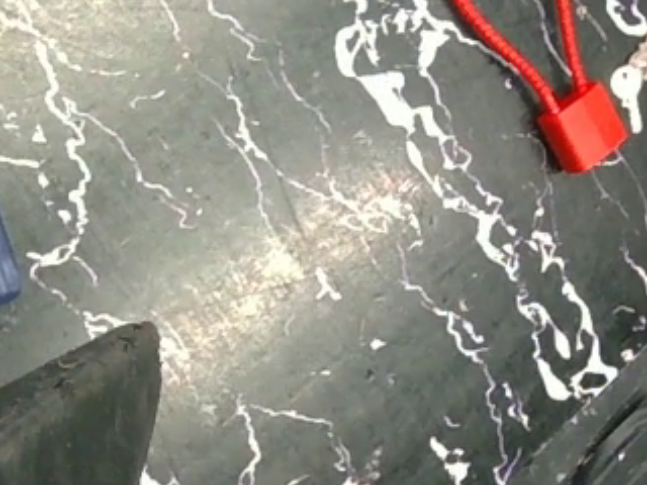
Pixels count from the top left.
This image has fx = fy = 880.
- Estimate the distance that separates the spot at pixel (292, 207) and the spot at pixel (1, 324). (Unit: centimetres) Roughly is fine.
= 12
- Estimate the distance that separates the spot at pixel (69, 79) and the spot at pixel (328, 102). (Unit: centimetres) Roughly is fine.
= 10
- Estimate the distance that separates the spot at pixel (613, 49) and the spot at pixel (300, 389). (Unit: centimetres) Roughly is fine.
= 22
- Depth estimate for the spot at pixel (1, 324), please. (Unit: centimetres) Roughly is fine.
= 32
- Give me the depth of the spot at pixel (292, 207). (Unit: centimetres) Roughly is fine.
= 36
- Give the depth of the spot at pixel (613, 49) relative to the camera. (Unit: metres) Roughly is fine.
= 0.42
